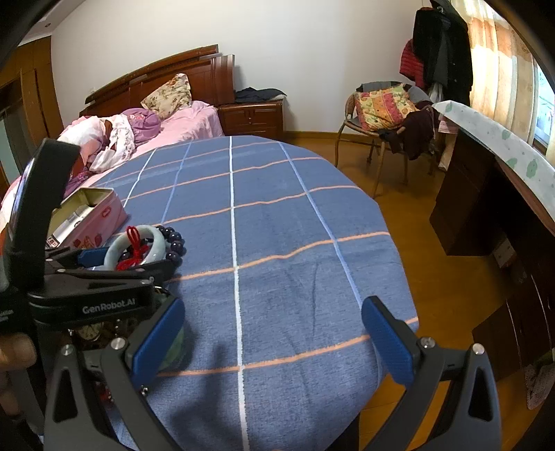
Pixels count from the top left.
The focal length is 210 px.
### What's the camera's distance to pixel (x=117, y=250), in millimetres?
About 182 millimetres

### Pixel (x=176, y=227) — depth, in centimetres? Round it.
About 24 centimetres

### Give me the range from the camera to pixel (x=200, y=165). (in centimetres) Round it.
About 34 centimetres

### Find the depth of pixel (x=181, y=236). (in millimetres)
About 217 millimetres

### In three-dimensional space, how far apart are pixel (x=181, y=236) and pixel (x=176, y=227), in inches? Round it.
About 1 inch

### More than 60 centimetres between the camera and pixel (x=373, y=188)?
Yes

